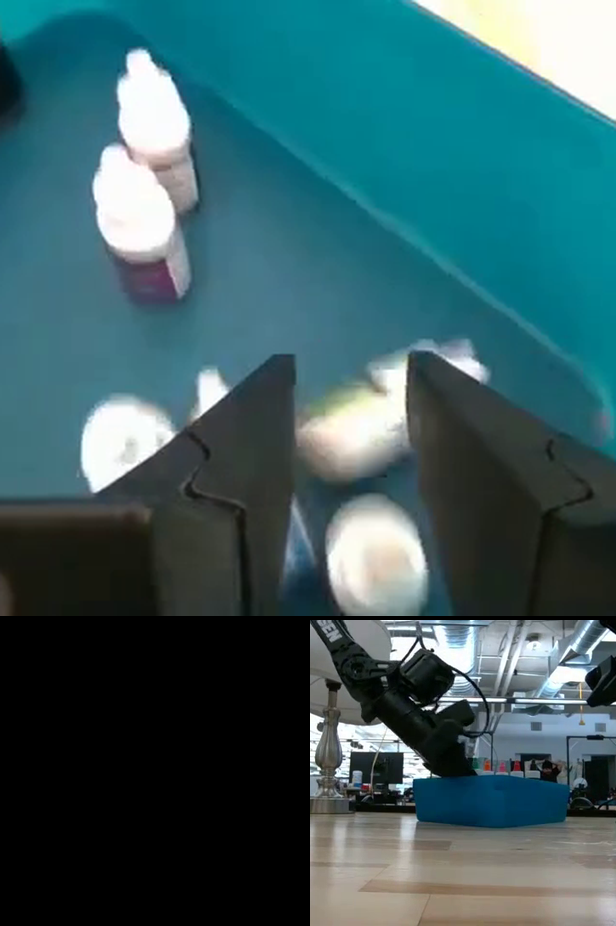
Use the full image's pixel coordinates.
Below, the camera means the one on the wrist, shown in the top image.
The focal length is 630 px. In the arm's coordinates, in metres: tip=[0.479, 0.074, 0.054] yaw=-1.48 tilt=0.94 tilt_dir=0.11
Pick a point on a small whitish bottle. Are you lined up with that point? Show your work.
Small whitish bottle: at (357, 428)
Spot straight below the gripper: (349, 445)
Error right in the picture ~ 0.001 m
Error up in the picture ~ 0.004 m
Picture right, in the arm's axes = (cos(yaw), sin(yaw)) = (cos(-1.48), sin(-1.48)) = (0.091, -0.996)
Picture up, in the arm's axes = (-sin(yaw), cos(yaw)) = (0.996, 0.091)
Move = error right * picture right + error up * picture up = 0.001 * (0.091, -0.996) + 0.004 * (0.996, 0.091) = (0.004, -0.001) m
Target = tip + move = (0.479, 0.074) + (0.004, -0.001) = (0.483, 0.073) m
Length of the move = sqrt(0.004**2 + (-0.001)**2) = 0.004 m
Lined up (within 0.02 m)? 0.004 < 0.02, so yes
